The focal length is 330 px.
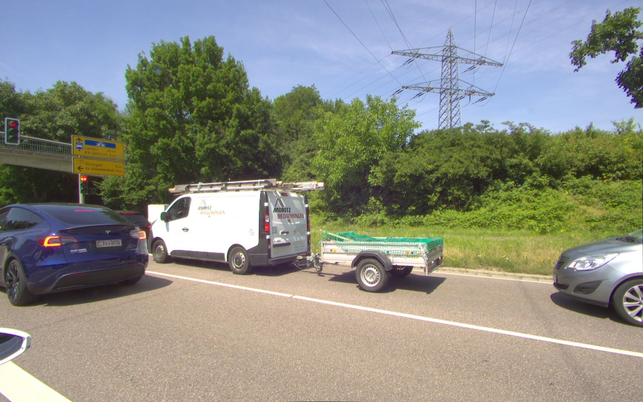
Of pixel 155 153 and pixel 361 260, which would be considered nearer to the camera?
pixel 361 260

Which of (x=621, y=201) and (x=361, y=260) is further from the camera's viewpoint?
(x=621, y=201)

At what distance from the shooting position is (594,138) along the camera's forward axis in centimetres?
1955

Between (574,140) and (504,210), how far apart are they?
347 inches

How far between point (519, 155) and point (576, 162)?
2.82 m

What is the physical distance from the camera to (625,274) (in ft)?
14.1

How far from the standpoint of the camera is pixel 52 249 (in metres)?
4.97

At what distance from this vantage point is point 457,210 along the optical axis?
1792cm

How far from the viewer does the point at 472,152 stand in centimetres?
1756

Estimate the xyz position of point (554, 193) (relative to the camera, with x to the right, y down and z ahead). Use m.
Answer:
(11.60, -0.68, 16.41)

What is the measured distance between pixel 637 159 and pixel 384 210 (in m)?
12.9

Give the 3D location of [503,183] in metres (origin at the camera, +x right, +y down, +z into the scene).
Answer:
(10.37, -1.30, 18.79)

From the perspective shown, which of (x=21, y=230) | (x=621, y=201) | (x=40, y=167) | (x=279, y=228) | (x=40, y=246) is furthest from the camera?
(x=40, y=167)

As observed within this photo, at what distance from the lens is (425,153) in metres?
18.5

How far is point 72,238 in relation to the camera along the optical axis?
517 cm

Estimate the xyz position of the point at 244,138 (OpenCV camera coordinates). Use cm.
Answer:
(-569, -485, 2410)

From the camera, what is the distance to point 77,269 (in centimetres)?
514

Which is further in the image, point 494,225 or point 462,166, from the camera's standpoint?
point 462,166

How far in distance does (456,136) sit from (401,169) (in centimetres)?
669

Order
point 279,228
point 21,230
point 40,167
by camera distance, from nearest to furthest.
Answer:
point 21,230
point 279,228
point 40,167

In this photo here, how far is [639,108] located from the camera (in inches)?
339

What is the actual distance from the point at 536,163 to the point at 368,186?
902 centimetres

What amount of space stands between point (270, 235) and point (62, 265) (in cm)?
368
